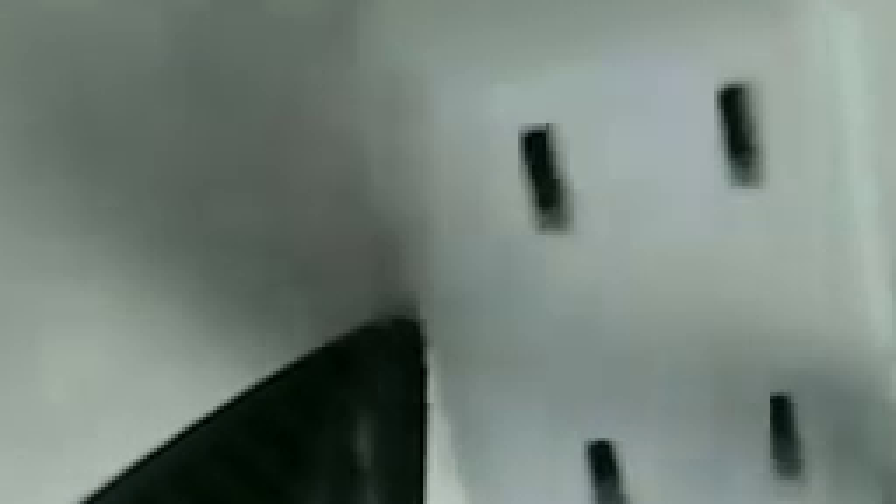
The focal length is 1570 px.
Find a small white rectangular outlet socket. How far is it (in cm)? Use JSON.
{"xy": [624, 117], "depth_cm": 10.2}
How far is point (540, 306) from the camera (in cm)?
10.7
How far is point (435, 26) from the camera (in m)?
0.105
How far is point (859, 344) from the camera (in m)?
0.110
